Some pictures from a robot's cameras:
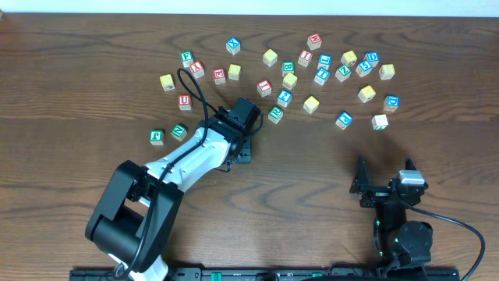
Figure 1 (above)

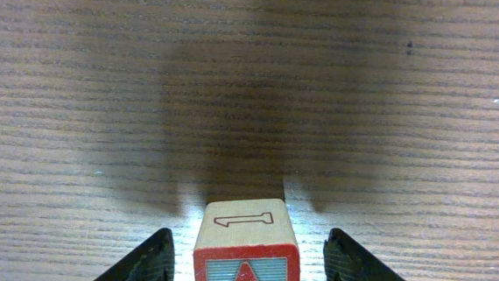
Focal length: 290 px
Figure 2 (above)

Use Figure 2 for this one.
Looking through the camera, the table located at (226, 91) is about 3.9 in away.
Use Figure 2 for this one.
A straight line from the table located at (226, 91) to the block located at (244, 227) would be 1.8 in long.
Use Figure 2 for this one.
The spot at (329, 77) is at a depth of 3.8 in.
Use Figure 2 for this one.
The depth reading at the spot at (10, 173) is 4.0 in.
